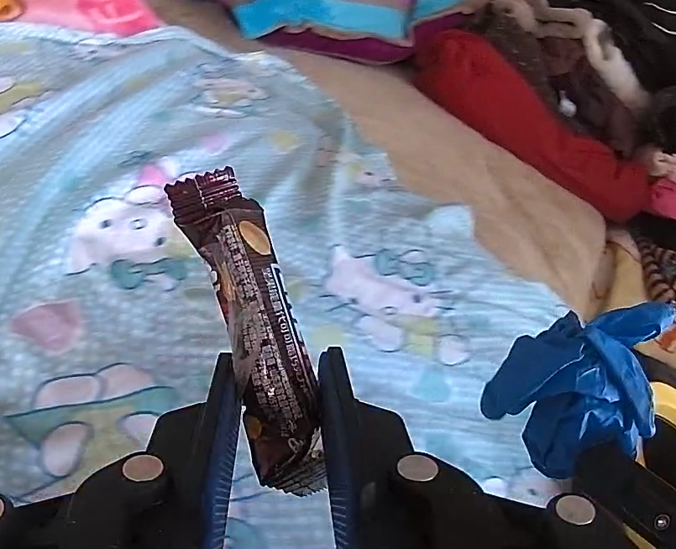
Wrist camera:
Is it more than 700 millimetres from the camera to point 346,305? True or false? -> False.
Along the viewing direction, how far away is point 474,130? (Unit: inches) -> 34.2 inches.
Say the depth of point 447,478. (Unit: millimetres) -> 77 millimetres.
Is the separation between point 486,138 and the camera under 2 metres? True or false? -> True.
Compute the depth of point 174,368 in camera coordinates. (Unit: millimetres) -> 224 millimetres.
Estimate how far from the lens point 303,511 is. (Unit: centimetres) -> 20.0 centimetres.
